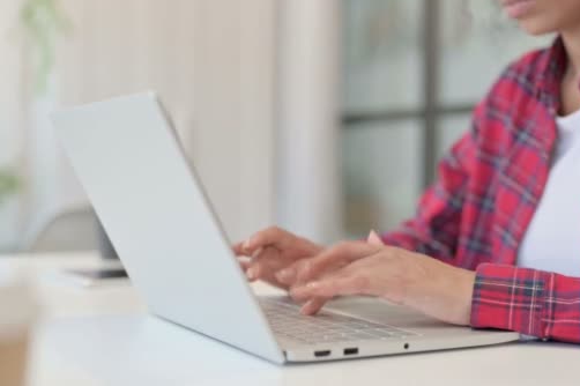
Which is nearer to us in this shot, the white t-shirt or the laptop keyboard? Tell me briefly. That's the laptop keyboard.
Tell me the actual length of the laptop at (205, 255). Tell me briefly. My estimate is 40.4cm.
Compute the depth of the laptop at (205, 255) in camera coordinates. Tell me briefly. Estimated at 97.6cm.
